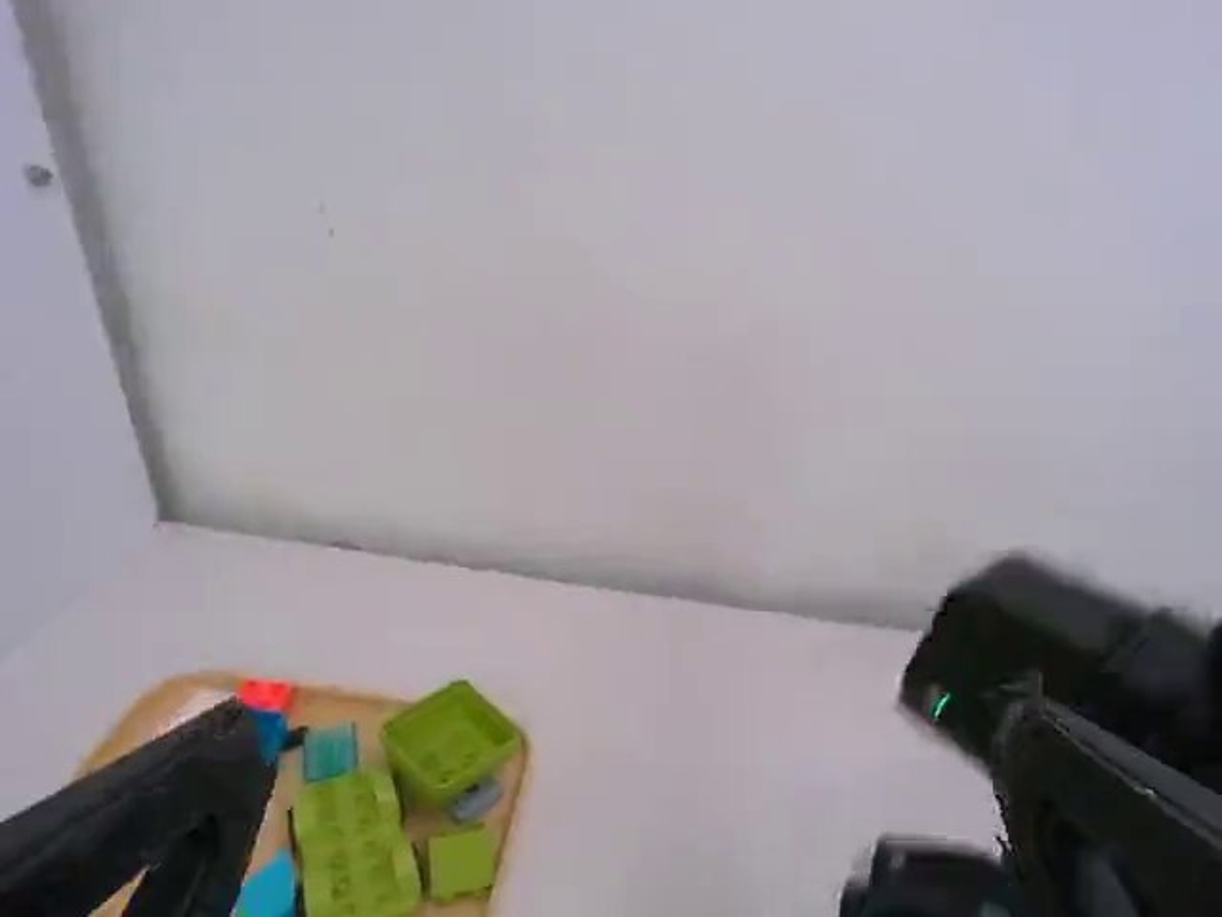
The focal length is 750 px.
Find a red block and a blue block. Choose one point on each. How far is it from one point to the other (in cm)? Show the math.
Red block: at (264, 696), depth ≈ 49.3 cm
Blue block: at (478, 801), depth ≈ 44.8 cm
Gap in the image plane ≈ 16.0 cm
Depth gap = 49.3 - 44.8 = 4.5 cm
Straight-line distance = √(gap in the image plane² + depth gap²) = √(16.0² + 4.5²) = 16.6 cm
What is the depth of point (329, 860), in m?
0.392
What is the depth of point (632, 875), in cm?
42.9
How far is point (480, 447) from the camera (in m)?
0.640
